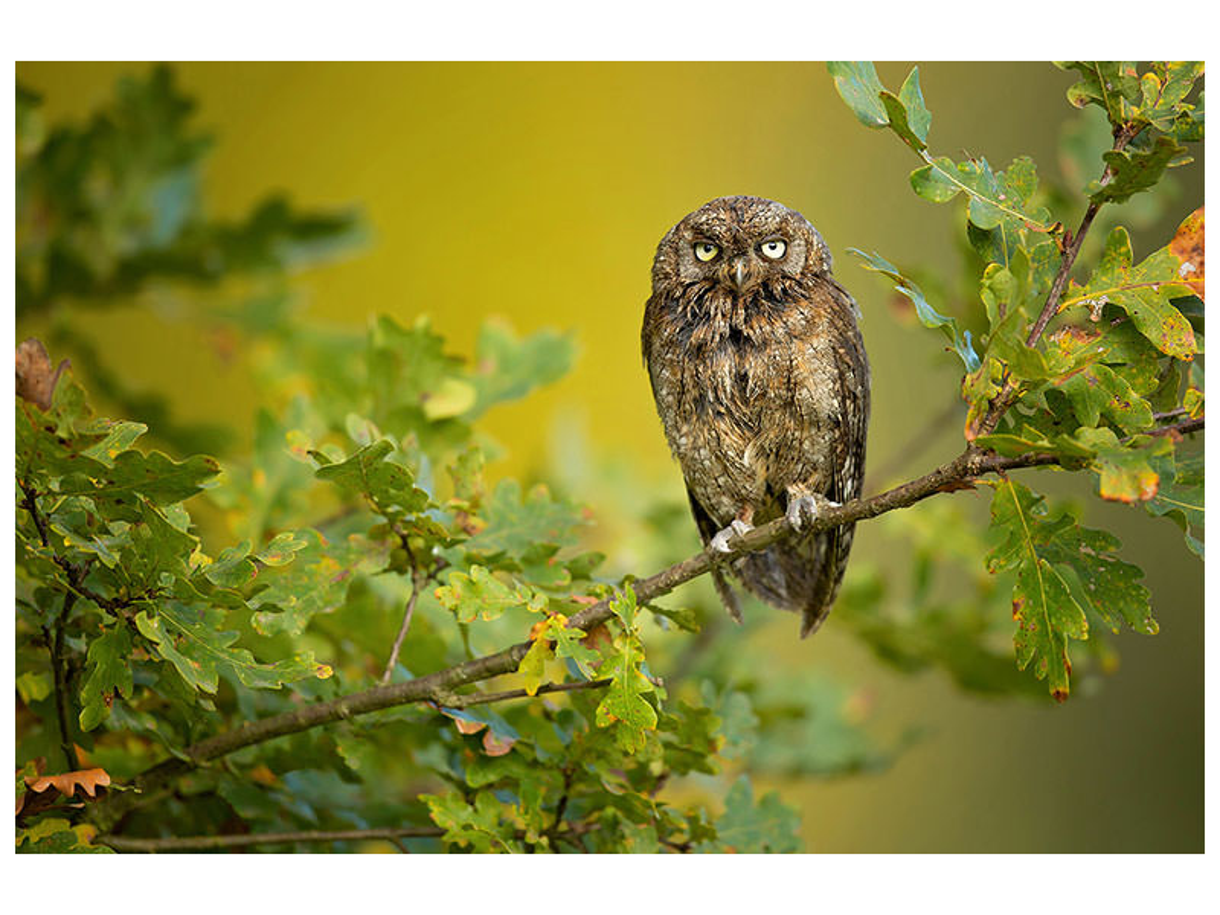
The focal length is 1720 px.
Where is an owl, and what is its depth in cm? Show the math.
Location: (760, 392)
Edge pixels: (729, 197), (802, 636)
Size in the image = sqrt((802 - 729)^2 + (636 - 197)^2) = 445 px
True size ≈ 19.0 cm
Depth = focal length * true size / size in the image = 1720 * 19.0 / 445 = 73.4 cm
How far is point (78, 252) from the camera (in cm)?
91.3
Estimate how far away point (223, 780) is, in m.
0.684
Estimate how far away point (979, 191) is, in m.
0.614
